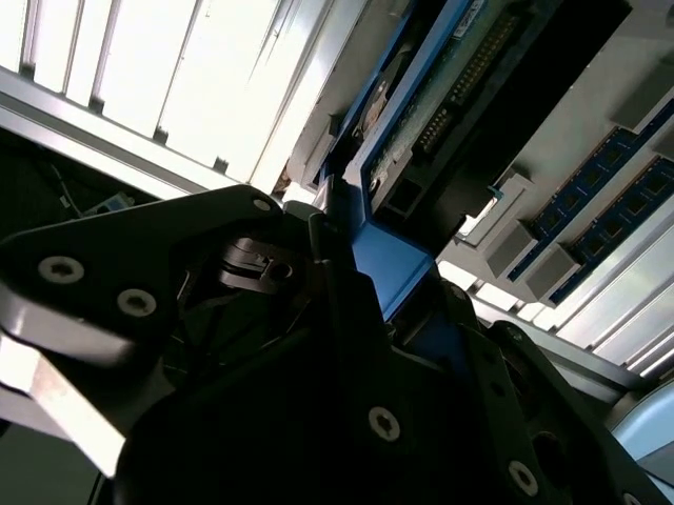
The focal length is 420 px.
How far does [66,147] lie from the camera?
0.259m

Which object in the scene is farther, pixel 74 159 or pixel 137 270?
pixel 74 159

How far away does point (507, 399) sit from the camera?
84mm

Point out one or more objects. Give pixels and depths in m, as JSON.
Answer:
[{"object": "blue rail", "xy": [390, 262], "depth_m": 0.121}]

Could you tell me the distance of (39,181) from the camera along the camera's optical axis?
45.84 inches

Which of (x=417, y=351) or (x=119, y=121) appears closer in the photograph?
(x=417, y=351)

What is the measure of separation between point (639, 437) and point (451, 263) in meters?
0.228

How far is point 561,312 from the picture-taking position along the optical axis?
0.319 metres

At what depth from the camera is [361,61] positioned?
9.01 inches

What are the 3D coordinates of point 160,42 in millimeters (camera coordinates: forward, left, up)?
(230, 98, 116)

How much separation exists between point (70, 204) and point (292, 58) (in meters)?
1.213

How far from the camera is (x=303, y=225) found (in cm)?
12.0

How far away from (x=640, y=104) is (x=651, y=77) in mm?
17

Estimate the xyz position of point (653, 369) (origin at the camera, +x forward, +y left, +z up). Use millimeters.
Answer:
(348, -268, -101)

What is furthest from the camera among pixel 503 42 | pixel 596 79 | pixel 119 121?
pixel 119 121

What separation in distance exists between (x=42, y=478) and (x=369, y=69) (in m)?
1.569

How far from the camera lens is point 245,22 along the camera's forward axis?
224 millimetres

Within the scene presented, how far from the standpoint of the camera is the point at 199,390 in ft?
0.212
